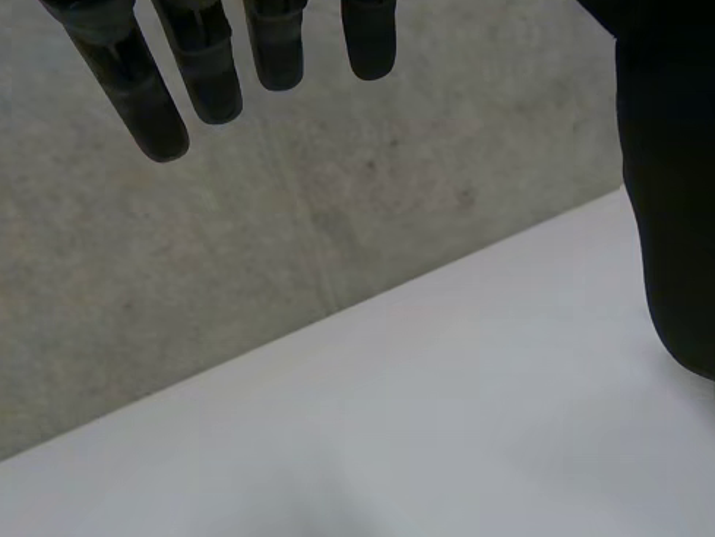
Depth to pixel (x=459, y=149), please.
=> 730 mm
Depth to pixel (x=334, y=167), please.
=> 675 mm
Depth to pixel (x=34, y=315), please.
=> 587 mm
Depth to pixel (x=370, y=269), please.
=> 712 mm
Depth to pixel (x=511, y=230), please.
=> 777 mm
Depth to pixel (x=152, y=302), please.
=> 626 mm
